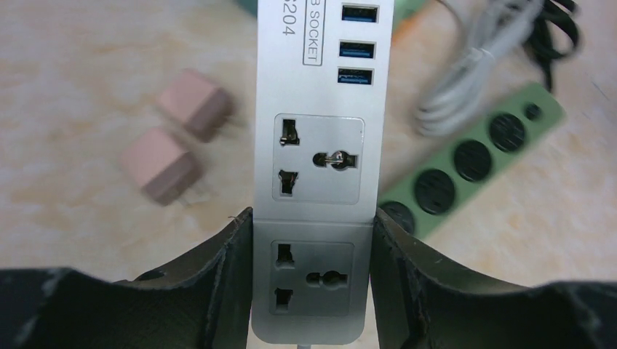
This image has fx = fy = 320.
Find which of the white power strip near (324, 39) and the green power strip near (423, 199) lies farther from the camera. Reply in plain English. Of the white power strip near (324, 39) and the green power strip near (423, 199), the more remote from the camera is the green power strip.
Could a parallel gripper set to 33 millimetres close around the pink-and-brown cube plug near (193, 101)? no
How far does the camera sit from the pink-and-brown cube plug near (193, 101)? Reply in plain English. From the lens, the pink-and-brown cube plug near (193, 101) is about 237 millimetres away.
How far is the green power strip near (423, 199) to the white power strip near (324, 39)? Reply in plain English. The real-world distance between the green power strip near (423, 199) and the white power strip near (324, 39) is approximately 163 millimetres.
